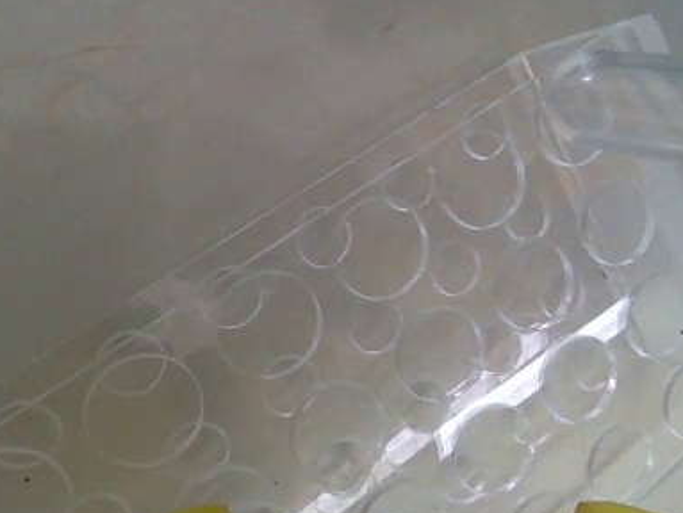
| viewer distance to pixel (127, 490) | 121 mm |
| est. distance pixel (371, 157) to pixel (307, 88) | 17 mm |
| pixel (468, 421) / pixel (127, 490) distance | 67 mm |
| pixel (484, 446) observed depth | 145 mm |
| distance pixel (116, 294) to pixel (484, 446) | 80 mm |
| depth reading for pixel (510, 179) | 142 mm |
| pixel (116, 294) observed depth | 118 mm |
| depth reading for pixel (307, 88) | 126 mm |
